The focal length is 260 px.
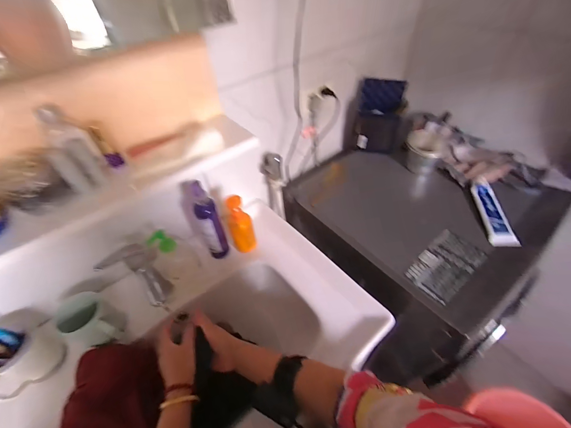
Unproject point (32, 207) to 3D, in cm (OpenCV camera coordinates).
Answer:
(-34.6, -0.8, 35.5)

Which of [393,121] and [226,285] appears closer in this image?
[226,285]

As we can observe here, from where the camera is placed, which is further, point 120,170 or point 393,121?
point 393,121

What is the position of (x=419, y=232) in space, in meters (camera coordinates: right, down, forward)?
(0.339, 0.048, 0.652)

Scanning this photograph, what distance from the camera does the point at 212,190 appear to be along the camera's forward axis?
25.53 inches

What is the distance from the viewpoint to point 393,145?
2.540 ft

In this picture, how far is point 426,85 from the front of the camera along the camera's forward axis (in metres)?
0.92

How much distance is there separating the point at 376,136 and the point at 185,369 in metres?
0.75

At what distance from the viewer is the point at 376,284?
2.466 feet

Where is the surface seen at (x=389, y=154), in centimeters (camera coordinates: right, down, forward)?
(31.5, -18.0, 78.7)

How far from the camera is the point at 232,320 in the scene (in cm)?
65.7

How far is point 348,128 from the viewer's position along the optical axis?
81.2 centimetres

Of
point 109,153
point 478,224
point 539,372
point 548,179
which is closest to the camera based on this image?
point 109,153

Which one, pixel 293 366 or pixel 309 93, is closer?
pixel 293 366

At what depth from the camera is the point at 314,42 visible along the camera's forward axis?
0.69m

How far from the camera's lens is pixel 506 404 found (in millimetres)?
785

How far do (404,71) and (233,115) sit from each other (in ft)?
2.28

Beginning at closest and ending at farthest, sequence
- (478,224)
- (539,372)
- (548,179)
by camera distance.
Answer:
(478,224) < (548,179) < (539,372)

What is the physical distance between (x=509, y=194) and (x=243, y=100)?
74.3 centimetres

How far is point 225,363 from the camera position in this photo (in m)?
0.46

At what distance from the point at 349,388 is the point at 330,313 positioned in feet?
0.60

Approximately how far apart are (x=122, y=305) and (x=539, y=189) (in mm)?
1013

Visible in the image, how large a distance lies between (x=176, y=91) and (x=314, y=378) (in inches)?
21.24
